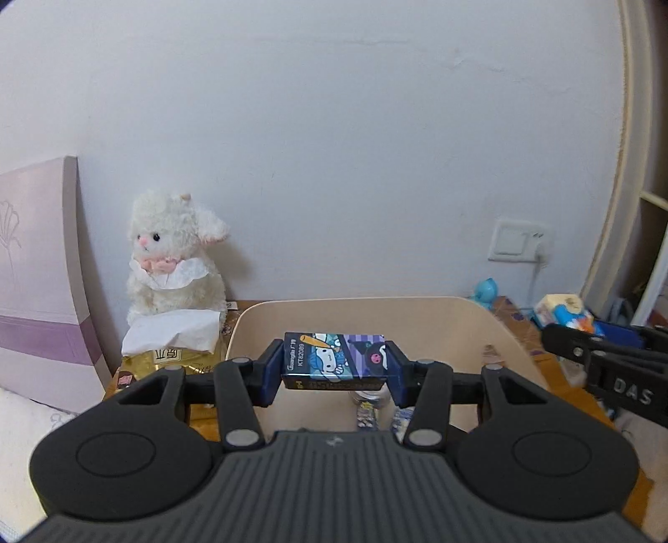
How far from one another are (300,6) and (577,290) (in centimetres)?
92.8

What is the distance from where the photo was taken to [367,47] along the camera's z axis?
383 mm

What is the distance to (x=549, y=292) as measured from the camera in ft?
2.163

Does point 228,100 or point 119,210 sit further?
point 119,210

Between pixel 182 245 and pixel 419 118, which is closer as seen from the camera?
pixel 182 245

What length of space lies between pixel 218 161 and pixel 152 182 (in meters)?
0.122

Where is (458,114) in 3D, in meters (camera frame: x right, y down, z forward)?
(0.207, -0.264, 0.446)

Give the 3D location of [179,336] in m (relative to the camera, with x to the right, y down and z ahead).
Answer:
(-0.174, 0.073, 0.313)

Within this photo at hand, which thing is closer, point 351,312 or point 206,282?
point 351,312

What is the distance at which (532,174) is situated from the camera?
0.511 meters

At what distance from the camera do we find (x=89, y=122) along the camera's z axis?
0.359 metres

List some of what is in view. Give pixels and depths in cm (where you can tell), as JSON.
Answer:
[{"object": "beige plastic bin", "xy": [493, 322], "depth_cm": 34.1}, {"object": "gold tissue pack", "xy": [167, 355], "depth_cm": 30.6}, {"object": "pink board", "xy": [38, 293]}, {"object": "white plush lamb", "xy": [171, 259], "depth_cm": 38.7}, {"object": "small dark cartoon-printed box", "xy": [334, 359], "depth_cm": 13.6}]

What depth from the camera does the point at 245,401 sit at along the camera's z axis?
0.249ft

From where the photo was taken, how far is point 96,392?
1.541 ft

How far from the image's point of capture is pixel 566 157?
498mm

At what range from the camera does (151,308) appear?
397mm

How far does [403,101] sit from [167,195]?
380 millimetres

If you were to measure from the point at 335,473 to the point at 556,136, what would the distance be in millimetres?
698
